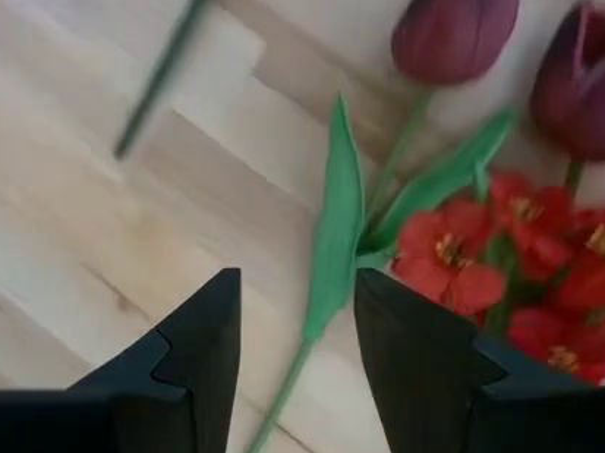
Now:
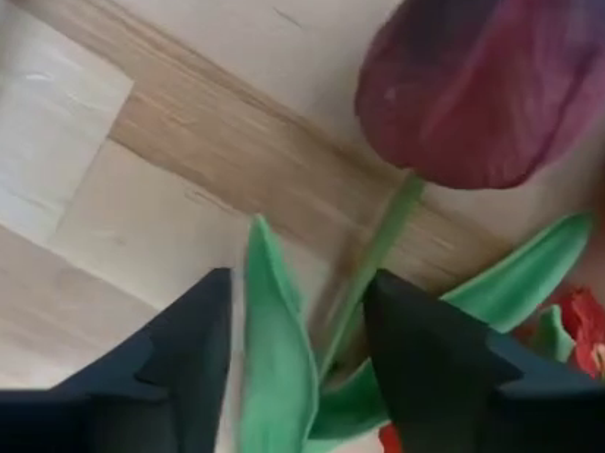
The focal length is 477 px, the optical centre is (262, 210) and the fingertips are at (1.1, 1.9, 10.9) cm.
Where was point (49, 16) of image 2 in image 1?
[231, 10]
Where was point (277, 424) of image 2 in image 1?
[339, 241]
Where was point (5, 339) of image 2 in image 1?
[183, 196]
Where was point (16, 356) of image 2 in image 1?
[189, 208]
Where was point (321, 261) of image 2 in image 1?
[368, 158]
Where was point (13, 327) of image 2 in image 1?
[189, 187]
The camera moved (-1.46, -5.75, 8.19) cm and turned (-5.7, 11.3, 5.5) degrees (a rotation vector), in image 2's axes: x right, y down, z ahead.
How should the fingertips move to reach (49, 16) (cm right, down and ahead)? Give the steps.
In image 1: (231, 10)
Lens distortion: small
With the camera's turn undone = (231, 10) rotated by (5.7, -11.3, -5.5) degrees = (107, -49)
Disparity in y = -49 − 16 = -65 px
Pixels from centre = -49 − 210 = -259 px
Depth = (focal length × move down − pixels from centre × move ahead) ÷ disparity = (477 × (-5.75) − (-259) × 8.19) ÷ (-65) = (-2742.75 − (-2121.21)) ÷ (-65) = -621.54 ÷ (-65) = 9.6 cm
Right of the camera = (x − centre x) × depth ÷ focal length = (49 − 262) × 9.6 ÷ 477 = -4.3 cm
Down from the camera = (y − centre y) × depth ÷ focal length = (16 − 210) × 9.6 ÷ 477 = -3.9 cm
From the fingertips = (right, down, depth) − fingertips = (-4.3, -3.9, 9.6) − (1.1, 1.9, 10.9) = (-5.4, -5.8, -1.3) cm
If I closed now, would that point be between the fingertips? no
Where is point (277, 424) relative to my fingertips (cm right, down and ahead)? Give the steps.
In image 1: (339, 241)
Lens distortion: small
With the camera's turn undone = (339, 241) rotated by (5.7, -11.3, -5.5) degrees = (245, 190)
Disparity in y = 190 − 424 = -234 px
Pixels from centre = 190 − 210 = -20 px
Depth = (focal length × move down − pixels from centre × move ahead) ÷ disparity = (477 × (-5.75) − (-20) × 8.19) ÷ (-234) = (-2742.75 − (-163.8)) ÷ (-234) = -2578.95 ÷ (-234) = 11.0 cm
Right of the camera = (x − centre x) × depth ÷ focal length = (277 − 262) × 11.0 ÷ 477 = 0.3 cm
Down from the camera = (y − centre y) × depth ÷ focal length = (424 − 210) × 11.0 ÷ 477 = 4.9 cm
From the fingertips = (right, down, depth) − fingertips = (0.3, 4.9, 11.0) − (1.1, 1.9, 10.9) = (-0.8, 3.0, 0.1) cm
If I closed now, would that point be between the fingertips? no
